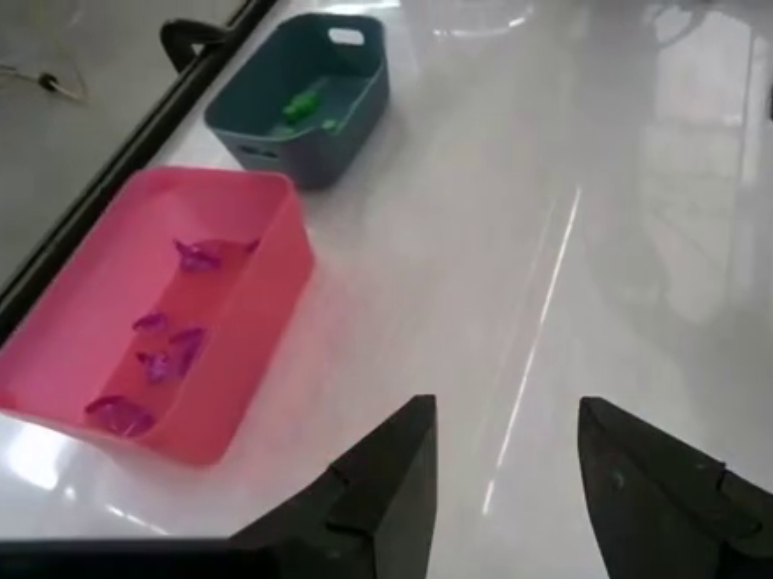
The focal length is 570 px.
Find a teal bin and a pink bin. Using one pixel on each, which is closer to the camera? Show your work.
Teal bin: at (351, 122), depth: about 43.7 cm
Pink bin: at (57, 359), depth: about 34.3 cm
Comparison: 34.3 < 43.7
Closer to the camera: pink bin
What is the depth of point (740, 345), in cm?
32.3
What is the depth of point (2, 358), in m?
0.316
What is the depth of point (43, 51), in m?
2.446
